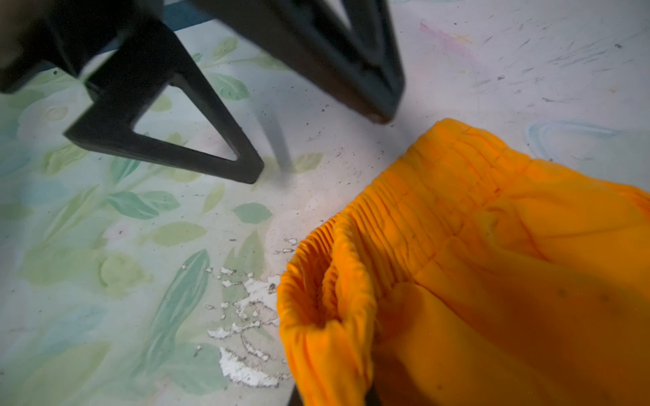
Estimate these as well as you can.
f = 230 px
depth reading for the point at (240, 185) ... 17 centimeters
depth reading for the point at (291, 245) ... 15 centimeters
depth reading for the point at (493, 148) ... 15 centimeters
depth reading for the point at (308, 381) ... 7 centimeters
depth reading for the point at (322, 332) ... 9 centimeters
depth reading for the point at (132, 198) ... 17 centimeters
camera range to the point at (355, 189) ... 16 centimeters
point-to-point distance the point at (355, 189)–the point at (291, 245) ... 6 centimeters
